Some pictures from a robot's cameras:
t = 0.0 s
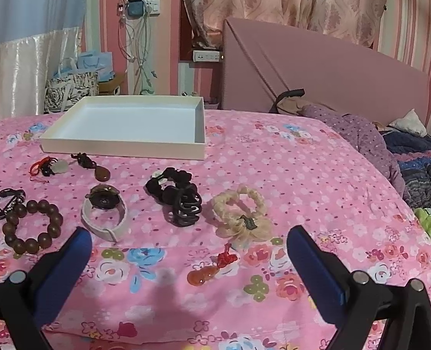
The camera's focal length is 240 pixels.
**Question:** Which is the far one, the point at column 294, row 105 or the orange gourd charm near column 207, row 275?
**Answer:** the point at column 294, row 105

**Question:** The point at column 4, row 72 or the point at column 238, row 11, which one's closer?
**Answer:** the point at column 4, row 72

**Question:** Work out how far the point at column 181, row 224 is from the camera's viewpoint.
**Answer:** 0.292 metres

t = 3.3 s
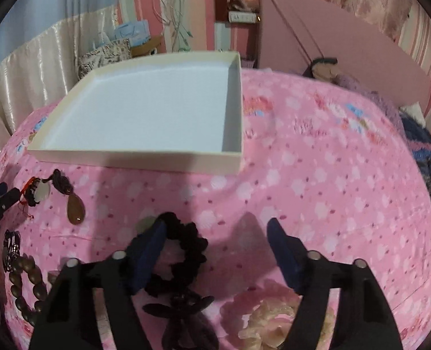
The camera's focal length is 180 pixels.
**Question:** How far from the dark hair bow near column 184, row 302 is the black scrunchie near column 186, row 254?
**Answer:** 0.038 metres

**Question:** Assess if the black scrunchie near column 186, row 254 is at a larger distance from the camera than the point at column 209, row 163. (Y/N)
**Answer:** N

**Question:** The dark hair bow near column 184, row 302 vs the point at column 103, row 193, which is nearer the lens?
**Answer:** the dark hair bow near column 184, row 302

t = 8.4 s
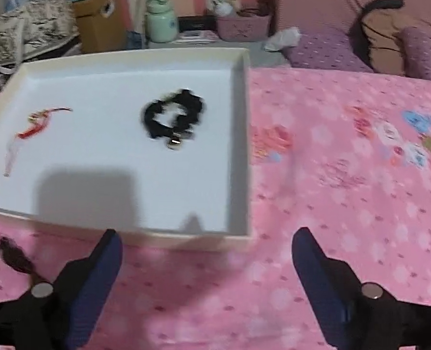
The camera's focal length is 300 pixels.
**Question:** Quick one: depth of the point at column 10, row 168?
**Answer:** 0.288 metres

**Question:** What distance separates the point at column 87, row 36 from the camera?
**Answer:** 0.759 metres

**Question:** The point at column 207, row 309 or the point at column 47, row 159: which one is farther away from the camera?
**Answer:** the point at column 47, row 159

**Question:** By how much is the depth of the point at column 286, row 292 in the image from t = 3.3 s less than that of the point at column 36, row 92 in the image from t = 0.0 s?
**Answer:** 0.508 metres

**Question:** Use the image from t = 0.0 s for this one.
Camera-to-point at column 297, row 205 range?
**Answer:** 0.343 metres

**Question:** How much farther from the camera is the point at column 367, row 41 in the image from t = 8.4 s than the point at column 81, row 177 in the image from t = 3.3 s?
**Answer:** 0.653 metres

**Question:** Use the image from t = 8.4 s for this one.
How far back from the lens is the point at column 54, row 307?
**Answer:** 0.070 metres

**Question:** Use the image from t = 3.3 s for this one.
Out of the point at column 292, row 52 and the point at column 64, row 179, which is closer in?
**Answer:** the point at column 64, row 179

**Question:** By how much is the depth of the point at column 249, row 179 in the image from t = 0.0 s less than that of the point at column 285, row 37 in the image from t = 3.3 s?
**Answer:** 0.262 metres

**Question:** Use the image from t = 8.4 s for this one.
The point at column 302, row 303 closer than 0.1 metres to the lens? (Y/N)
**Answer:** N

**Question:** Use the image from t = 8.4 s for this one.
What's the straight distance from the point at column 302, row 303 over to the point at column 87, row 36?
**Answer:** 0.875 metres

